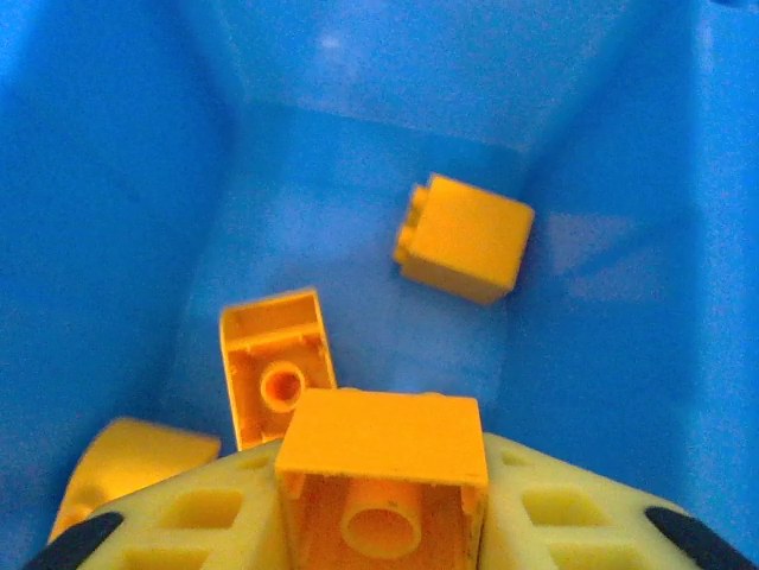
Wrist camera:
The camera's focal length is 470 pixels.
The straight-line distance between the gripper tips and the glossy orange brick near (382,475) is 3 centimetres.
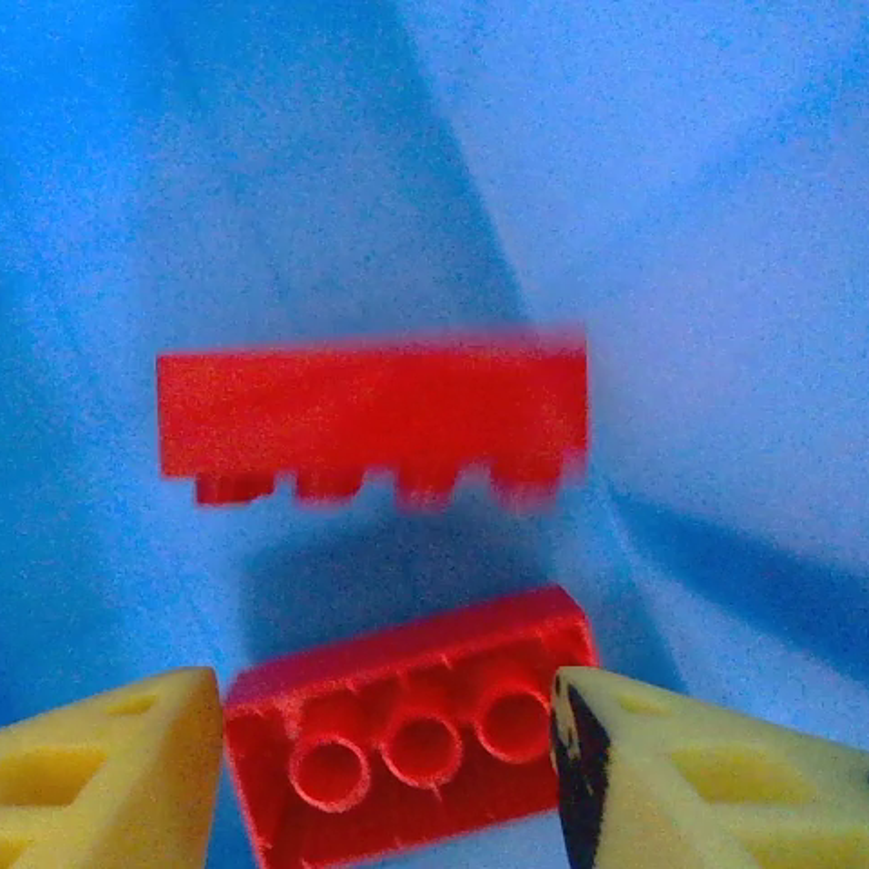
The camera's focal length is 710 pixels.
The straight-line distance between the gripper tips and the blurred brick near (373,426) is 4 centimetres.
